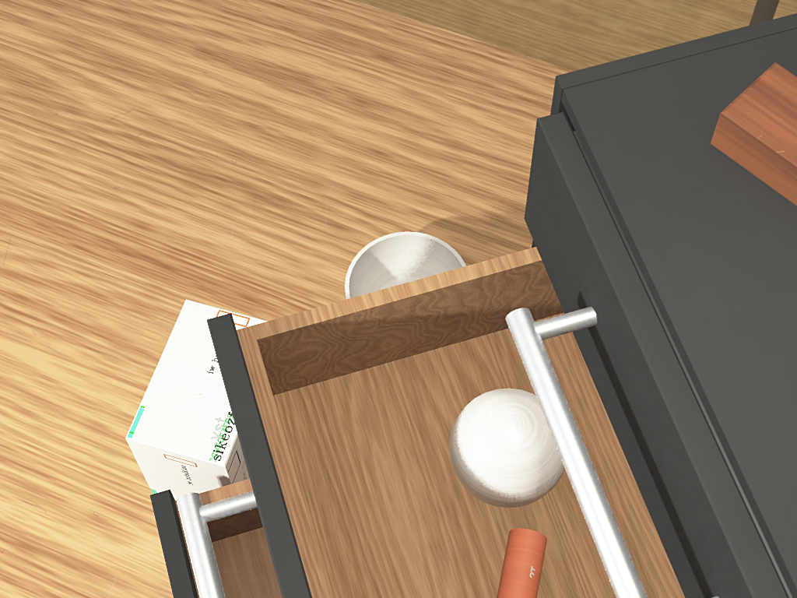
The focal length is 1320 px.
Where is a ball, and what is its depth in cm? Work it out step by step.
Location: (504, 449)
Opposite edges: (480, 395), (523, 505)
Apparent size = sqrt((523 - 480)^2 + (505 - 395)^2) = 118 px
Real size: about 5.5 cm
Distance from the camera = focal length * real size / apparent size = 1320 * 5.5 / 118 = 61.5 cm
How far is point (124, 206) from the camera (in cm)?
107.0
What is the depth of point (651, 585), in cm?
62.6
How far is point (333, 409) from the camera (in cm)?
67.2
